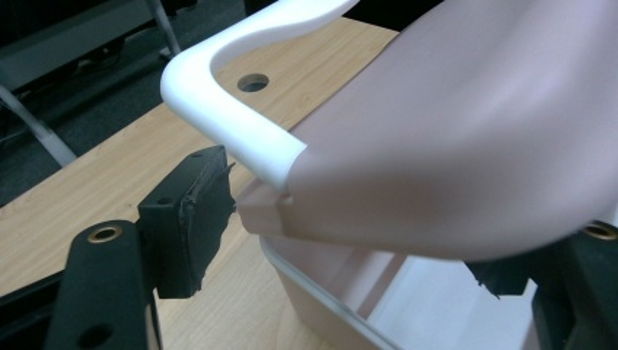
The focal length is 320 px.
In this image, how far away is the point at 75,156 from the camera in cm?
132.7

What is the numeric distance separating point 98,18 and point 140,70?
0.355 m

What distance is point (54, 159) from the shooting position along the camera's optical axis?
135.4 cm

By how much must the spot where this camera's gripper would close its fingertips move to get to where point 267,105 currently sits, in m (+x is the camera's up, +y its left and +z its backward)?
(0.095, 0.065, -0.348)

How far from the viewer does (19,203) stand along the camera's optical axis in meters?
0.376

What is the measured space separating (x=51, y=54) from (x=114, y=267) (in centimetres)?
171.8

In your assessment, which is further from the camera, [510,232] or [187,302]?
[187,302]

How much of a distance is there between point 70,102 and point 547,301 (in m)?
2.021

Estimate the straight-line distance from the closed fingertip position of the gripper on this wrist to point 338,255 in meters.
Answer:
0.100

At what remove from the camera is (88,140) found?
4.637 ft

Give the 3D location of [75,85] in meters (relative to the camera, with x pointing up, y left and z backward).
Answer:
(0.484, 1.261, -1.689)

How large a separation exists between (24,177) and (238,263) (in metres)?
1.510

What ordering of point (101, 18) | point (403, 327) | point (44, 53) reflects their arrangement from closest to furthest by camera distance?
point (403, 327)
point (44, 53)
point (101, 18)

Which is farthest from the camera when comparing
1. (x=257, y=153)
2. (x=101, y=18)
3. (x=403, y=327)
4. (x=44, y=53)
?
(x=101, y=18)

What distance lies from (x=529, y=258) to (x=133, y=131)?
482 millimetres

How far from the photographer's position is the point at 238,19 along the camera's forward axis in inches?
79.77

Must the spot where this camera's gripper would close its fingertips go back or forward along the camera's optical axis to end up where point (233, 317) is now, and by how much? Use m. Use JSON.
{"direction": "forward", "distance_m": 0.166}

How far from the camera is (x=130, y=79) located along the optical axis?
1684 mm

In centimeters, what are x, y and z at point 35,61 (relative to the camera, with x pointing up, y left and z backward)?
(46.6, 112.4, -129.1)

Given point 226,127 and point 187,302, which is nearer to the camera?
point 226,127

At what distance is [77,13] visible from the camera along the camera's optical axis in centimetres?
140.0

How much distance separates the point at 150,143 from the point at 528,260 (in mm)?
443

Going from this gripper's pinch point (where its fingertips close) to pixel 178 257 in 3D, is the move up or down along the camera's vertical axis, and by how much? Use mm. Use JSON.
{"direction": "down", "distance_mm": 25}

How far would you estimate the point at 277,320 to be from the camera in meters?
0.270

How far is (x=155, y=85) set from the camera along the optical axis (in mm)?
1635

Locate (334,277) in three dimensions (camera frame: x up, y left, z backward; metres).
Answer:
(-0.059, -0.015, -0.182)

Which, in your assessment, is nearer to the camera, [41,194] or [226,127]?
[226,127]
